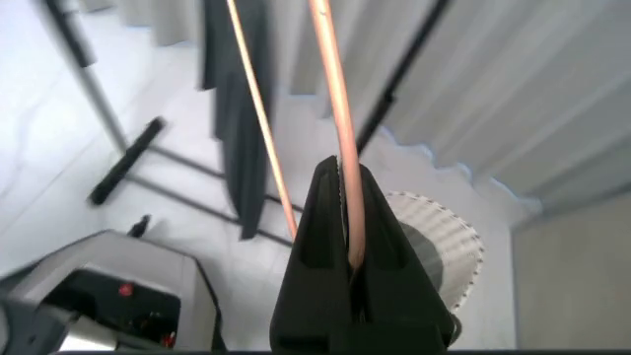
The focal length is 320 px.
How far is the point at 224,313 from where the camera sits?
102.4cm

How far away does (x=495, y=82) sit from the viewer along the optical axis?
3.763 ft

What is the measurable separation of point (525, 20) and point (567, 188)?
2.865ft

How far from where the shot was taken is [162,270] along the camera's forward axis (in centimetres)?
81.4

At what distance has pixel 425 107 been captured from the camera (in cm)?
134.8

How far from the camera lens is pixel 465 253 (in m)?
0.863

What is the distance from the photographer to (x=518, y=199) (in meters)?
1.552

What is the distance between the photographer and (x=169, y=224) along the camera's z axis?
1.104m

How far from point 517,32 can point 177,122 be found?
125.5 cm

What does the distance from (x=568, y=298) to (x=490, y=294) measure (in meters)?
0.257

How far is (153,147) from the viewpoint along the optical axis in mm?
1215

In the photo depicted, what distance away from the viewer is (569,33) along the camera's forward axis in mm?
954

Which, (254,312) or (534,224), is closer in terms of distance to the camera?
(254,312)

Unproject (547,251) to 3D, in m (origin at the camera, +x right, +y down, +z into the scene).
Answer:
(0.926, 0.293, 1.247)

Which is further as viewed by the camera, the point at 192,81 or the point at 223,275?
the point at 192,81

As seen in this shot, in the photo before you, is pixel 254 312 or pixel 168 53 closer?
pixel 254 312

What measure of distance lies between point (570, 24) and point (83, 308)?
1526mm

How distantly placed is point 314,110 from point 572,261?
1189mm

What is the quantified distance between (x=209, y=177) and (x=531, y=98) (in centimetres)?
123.2

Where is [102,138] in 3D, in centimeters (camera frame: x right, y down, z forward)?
(-79.3, -14.8, 118.2)

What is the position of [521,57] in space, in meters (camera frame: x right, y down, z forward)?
(0.691, -0.401, 1.050)
